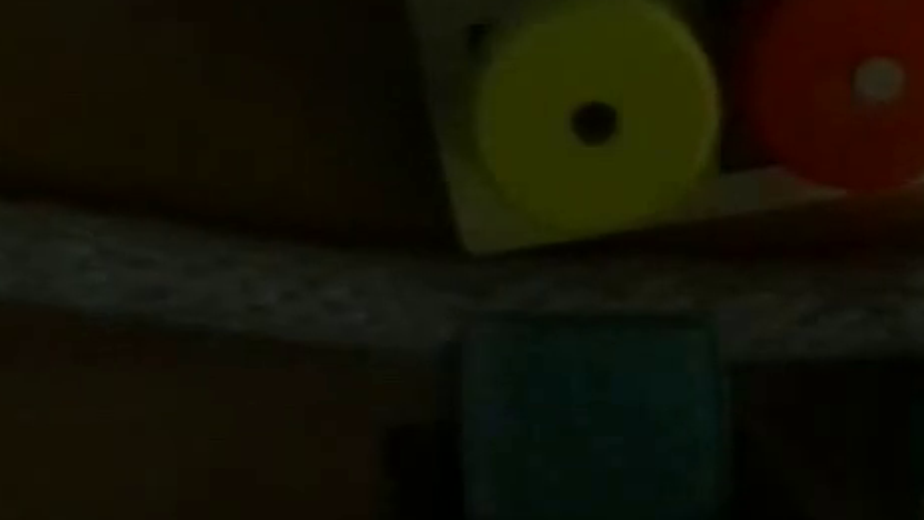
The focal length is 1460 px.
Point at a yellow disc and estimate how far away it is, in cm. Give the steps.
Location: (592, 88)
Opposite edges: (472, 105), (719, 105)
Size in the image = 719 − 472 = 247 px
True size ≈ 3.7 cm
Distance from the camera = focal length × true size ÷ size in the image = 1460 × 3.7 ÷ 247 = 21.9 cm
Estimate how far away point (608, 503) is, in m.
0.146
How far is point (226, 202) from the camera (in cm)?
26.9
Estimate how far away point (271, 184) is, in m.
0.267
